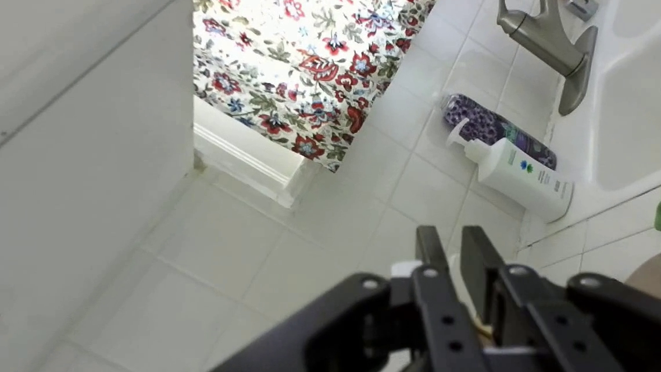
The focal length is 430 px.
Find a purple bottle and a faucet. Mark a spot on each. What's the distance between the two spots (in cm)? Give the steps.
Purple bottle: pixel (493, 126), depth ≈ 72.9 cm
Faucet: pixel (546, 41), depth ≈ 85.6 cm
Offset across the image ≈ 23.9 cm
Depth offset = 85.6 − 72.9 = 12.7 cm
Straight-line distance = √(offset across the image² + depth offset²) = √(23.9² + 12.7²) = 27.1 cm
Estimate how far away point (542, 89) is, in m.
0.915
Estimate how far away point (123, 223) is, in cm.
41.6
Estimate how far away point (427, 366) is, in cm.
8.6
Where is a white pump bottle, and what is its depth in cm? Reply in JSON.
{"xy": [525, 175], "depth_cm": 62.8}
